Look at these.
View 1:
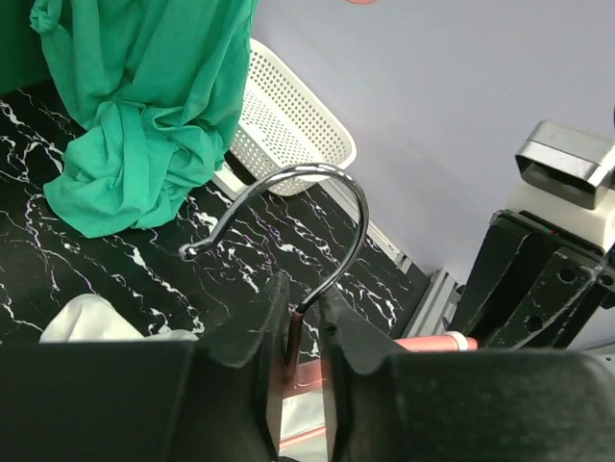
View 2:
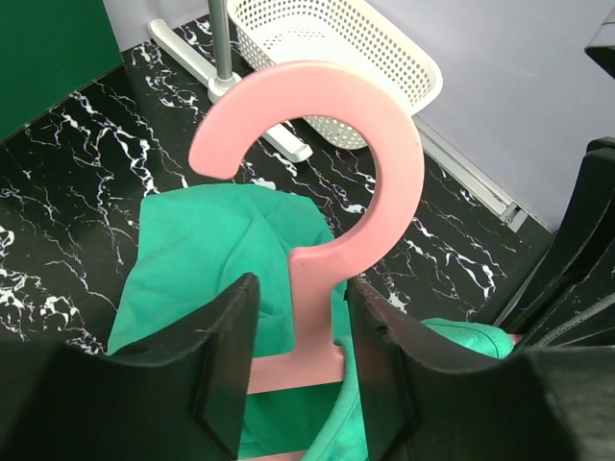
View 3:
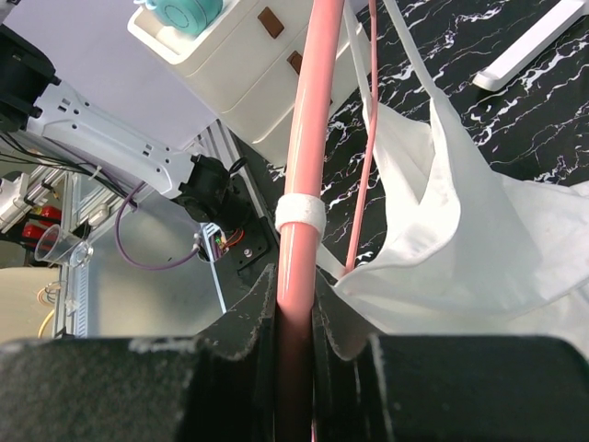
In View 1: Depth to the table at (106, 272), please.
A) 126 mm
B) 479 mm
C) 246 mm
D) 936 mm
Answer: B
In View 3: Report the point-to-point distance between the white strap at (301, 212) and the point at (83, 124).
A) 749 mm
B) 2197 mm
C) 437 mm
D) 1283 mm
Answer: C
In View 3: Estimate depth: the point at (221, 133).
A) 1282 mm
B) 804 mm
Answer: B
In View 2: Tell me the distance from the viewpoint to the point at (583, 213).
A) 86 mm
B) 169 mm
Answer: B
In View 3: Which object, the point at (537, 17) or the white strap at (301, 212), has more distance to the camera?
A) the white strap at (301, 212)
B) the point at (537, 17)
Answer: B
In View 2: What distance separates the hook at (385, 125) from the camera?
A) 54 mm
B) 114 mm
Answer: B
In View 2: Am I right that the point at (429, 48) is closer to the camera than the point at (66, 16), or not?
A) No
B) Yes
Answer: A
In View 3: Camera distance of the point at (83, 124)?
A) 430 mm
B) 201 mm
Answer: A
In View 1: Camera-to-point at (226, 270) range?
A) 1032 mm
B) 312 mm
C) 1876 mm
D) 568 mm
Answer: D
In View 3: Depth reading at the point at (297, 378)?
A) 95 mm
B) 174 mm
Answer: A
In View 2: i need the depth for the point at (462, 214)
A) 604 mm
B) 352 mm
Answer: A
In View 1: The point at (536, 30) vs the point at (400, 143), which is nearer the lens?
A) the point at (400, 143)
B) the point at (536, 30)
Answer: B
